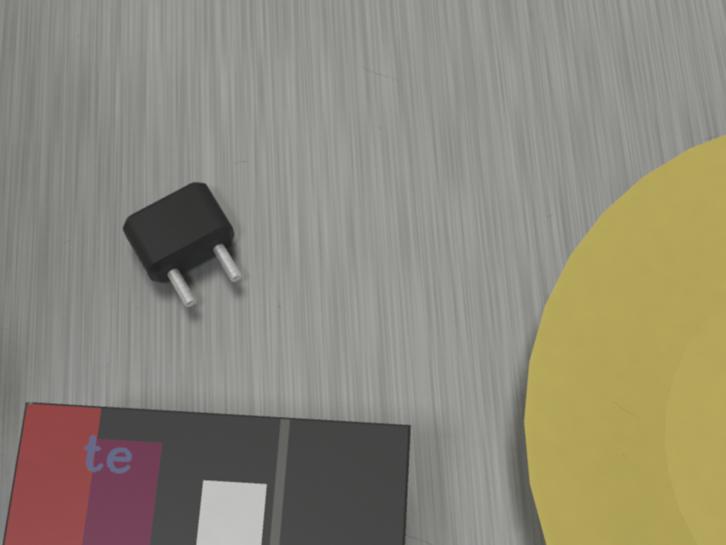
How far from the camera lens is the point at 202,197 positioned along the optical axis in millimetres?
466

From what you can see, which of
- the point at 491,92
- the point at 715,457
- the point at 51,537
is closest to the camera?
the point at 51,537

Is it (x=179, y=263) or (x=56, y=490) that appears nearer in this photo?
(x=56, y=490)

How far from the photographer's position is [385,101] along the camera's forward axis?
50.0 centimetres

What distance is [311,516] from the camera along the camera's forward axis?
370 mm

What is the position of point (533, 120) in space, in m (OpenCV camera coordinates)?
(0.067, -0.060, 0.497)

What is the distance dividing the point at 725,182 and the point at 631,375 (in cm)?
8.2

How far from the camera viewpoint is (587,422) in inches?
17.23

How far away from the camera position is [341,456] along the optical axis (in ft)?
1.235

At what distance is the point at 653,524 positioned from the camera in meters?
0.432

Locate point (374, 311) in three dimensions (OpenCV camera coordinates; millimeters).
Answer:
(4, 14, 468)

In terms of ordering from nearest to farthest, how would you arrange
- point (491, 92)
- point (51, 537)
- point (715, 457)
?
point (51, 537) < point (715, 457) < point (491, 92)

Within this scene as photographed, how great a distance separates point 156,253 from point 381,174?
0.305 feet

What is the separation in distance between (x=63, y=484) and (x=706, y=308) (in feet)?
0.780

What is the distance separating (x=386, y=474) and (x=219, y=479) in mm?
49

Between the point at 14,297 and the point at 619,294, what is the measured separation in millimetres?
222

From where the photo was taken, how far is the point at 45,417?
381 mm

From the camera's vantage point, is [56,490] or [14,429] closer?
[56,490]

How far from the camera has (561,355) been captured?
17.35 inches

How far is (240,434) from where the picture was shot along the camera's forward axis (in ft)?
1.242

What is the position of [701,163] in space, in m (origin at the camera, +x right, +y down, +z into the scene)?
(0.125, -0.040, 0.466)

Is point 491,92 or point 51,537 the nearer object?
point 51,537

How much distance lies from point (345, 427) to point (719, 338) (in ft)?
0.521
